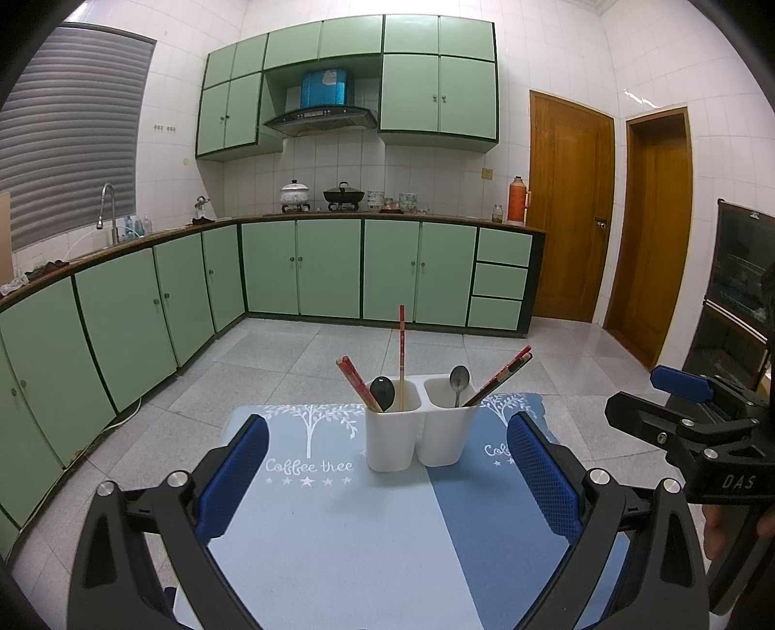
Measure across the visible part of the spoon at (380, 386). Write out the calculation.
True size ≈ 4.1 cm
Endpoints: (375, 378), (392, 403)
Size in the image = √((392 - 375)² + (403 - 378)²) = 30 px
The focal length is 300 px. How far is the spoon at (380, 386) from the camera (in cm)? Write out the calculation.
Depth = focal length · true size / size in the image = 300 · 4.1 / 30 = 41.0 cm
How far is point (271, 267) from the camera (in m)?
1.985
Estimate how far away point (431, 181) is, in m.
2.113
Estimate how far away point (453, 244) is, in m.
1.786
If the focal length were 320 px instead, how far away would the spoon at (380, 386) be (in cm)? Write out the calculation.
Depth = focal length · true size / size in the image = 320 · 4.1 / 30 = 43.7 cm
